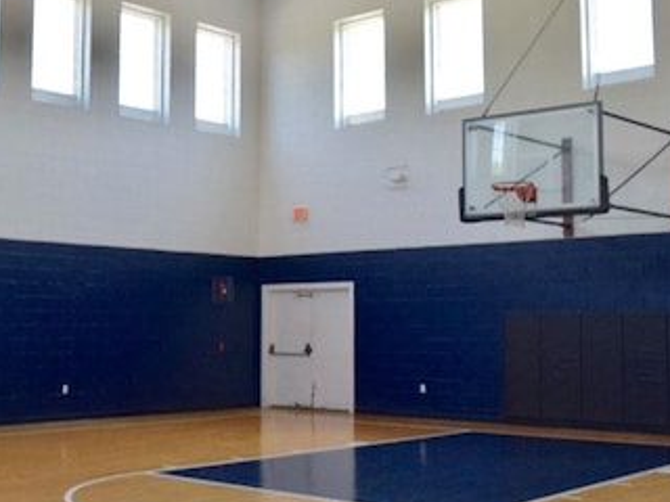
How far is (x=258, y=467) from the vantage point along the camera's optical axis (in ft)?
27.0

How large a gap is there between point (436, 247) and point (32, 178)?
5.14 meters

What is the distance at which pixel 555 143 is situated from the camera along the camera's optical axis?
35.8ft

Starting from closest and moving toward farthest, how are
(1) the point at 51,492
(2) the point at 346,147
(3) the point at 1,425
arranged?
(1) the point at 51,492 < (3) the point at 1,425 < (2) the point at 346,147

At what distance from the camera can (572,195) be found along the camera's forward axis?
35.2ft

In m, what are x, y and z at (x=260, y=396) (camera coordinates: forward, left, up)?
(14.70, 1.10, -2.13)

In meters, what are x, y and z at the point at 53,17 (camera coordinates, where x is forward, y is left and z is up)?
(12.34, 3.53, 2.93)

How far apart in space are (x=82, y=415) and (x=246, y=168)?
445cm

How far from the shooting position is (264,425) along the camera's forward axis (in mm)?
12036

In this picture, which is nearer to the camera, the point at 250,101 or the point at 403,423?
the point at 403,423

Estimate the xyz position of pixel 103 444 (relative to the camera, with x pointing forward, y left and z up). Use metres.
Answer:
(9.91, 2.31, -1.94)

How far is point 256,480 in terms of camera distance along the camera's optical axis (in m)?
7.50

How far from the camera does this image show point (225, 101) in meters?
14.6

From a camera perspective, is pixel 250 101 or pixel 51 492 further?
pixel 250 101

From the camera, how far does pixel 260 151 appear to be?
14927 mm

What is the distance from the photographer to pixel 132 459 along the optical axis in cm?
871

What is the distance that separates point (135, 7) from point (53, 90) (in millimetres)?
1768

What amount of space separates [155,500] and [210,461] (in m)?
2.12

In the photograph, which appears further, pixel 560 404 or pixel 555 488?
pixel 560 404

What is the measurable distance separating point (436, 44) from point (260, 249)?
3.95m

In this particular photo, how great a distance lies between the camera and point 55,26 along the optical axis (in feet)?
40.6

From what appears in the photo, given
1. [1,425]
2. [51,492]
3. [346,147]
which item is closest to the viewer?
[51,492]

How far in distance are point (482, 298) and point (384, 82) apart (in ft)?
10.9
